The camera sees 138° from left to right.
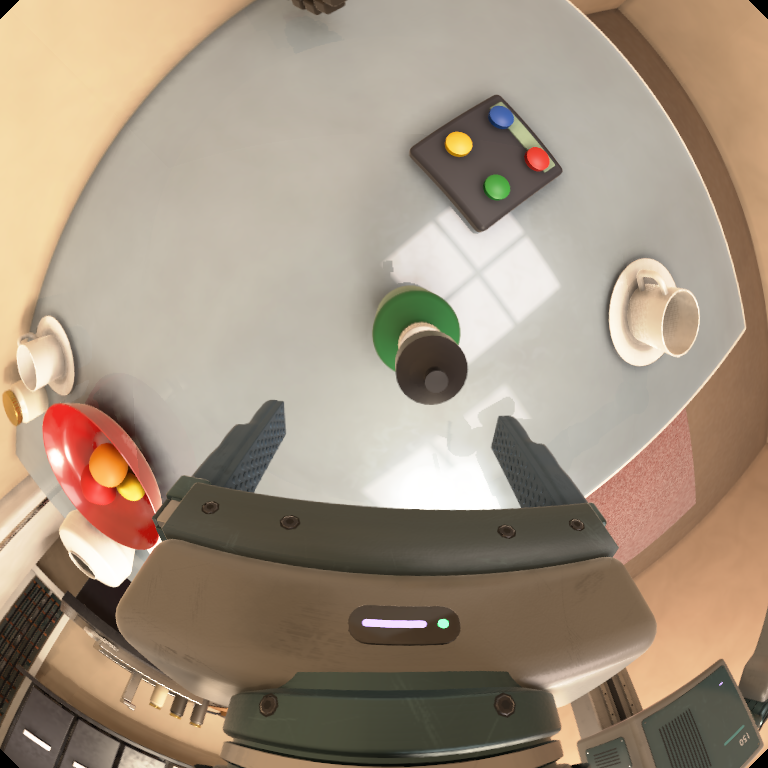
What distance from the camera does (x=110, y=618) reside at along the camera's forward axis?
926 mm

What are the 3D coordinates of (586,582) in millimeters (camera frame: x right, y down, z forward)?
(43, 42, 48)

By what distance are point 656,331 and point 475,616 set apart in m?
0.473

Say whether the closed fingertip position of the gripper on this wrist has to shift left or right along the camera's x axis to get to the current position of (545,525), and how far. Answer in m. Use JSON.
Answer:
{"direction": "right", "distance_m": 0.037}

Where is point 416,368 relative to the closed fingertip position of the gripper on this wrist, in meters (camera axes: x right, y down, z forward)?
(0.017, -0.031, 0.036)

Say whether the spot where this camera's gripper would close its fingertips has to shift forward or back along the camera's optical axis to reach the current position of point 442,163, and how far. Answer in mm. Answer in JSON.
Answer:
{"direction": "forward", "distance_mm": 151}

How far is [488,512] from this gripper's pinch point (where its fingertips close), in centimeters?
9.3

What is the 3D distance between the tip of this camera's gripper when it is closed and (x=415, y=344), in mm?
61

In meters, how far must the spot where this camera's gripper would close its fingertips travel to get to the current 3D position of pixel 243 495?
0.099

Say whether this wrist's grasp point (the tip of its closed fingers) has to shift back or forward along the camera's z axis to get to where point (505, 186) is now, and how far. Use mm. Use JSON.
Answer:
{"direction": "forward", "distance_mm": 144}

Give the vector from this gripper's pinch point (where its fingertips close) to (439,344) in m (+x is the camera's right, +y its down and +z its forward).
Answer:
(0.031, -0.046, 0.035)

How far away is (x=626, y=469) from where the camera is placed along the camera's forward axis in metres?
1.465

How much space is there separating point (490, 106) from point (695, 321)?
1.393 ft

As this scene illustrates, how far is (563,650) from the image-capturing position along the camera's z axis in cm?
3.5

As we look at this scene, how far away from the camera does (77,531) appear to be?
454 millimetres

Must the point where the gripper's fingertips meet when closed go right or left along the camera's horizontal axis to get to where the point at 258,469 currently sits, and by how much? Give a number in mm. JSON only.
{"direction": "left", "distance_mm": 56}

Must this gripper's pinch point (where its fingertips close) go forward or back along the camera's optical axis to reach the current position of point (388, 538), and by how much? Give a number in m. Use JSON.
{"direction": "back", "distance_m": 0.098}

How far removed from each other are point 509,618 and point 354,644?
2.8 centimetres

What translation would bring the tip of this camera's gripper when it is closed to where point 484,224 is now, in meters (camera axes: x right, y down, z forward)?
(0.118, -0.214, 0.177)

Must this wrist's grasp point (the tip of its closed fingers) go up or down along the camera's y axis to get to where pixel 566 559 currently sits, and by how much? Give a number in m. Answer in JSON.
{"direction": "down", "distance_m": 0.018}
